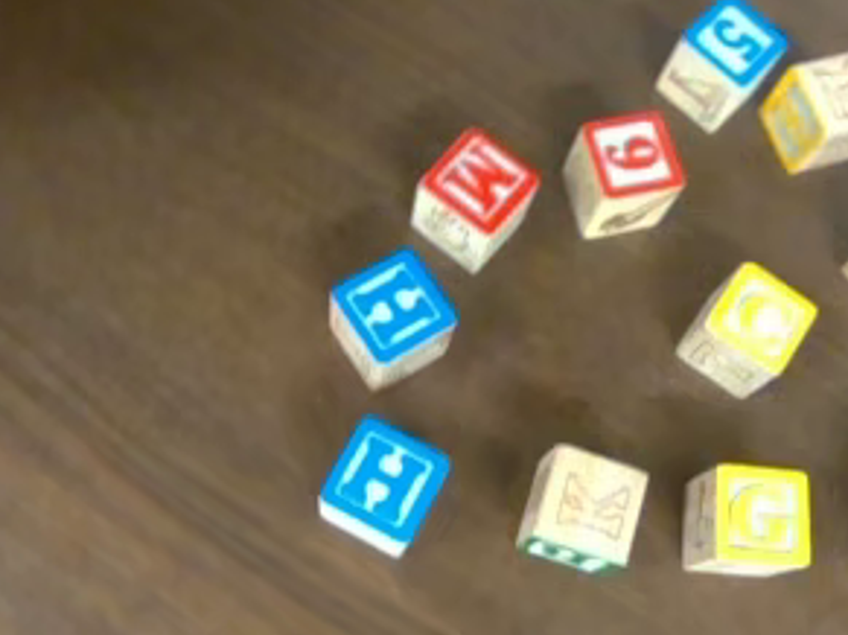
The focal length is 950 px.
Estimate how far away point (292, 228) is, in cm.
33.5
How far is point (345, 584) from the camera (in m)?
0.303
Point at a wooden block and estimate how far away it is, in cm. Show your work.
Location: (581, 519)
Opposite edges: (566, 563), (601, 458)
Apparent size = sqrt((601 - 566)^2 + (563 - 458)^2) = 111 px
True size ≈ 3.4 cm
Distance = focal length * true size / apparent size = 950 * 3.4 / 111 = 29.1 cm
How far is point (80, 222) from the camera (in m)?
0.325
